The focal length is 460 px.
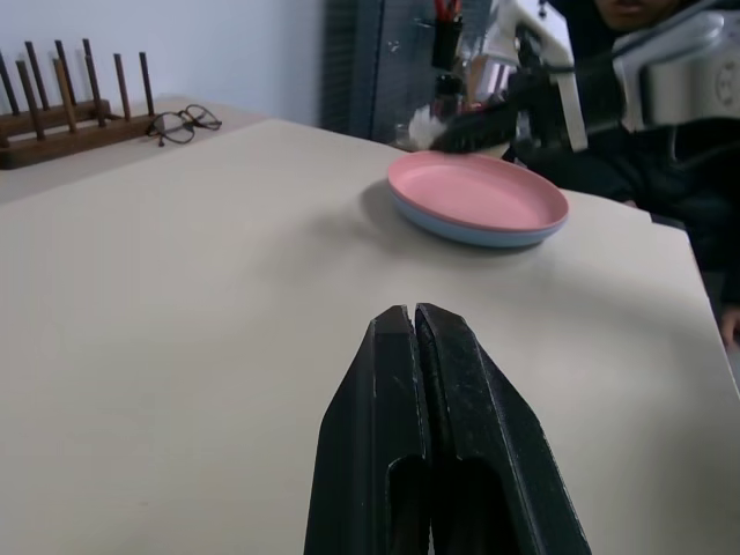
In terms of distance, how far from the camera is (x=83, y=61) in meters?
0.602

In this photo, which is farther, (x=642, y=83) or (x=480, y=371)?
(x=642, y=83)

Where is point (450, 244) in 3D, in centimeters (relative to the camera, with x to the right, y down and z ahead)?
(7.1, -3.4, 41.6)

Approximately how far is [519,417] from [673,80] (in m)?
0.326

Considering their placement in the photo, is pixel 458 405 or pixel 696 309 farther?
pixel 696 309

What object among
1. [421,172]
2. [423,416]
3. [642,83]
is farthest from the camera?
[421,172]

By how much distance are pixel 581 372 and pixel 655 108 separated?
188 millimetres

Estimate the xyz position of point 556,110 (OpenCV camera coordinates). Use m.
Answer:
(0.130, -0.121, 0.318)

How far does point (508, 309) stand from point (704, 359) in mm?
144

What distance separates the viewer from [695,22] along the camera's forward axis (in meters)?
0.297

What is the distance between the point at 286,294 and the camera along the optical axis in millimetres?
326

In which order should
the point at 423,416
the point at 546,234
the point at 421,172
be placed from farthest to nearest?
the point at 421,172
the point at 546,234
the point at 423,416

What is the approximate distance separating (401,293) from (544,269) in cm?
14.1

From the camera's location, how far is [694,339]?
345 mm

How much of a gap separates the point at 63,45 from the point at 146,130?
14.8 cm

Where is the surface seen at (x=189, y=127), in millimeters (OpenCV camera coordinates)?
(-259, -217, 631)

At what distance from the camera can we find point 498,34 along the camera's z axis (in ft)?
1.121

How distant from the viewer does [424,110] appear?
0.383m

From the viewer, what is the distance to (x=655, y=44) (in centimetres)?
30.3

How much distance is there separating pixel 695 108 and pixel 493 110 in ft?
0.428

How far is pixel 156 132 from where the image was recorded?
589 millimetres

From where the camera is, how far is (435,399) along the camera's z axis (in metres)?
0.067
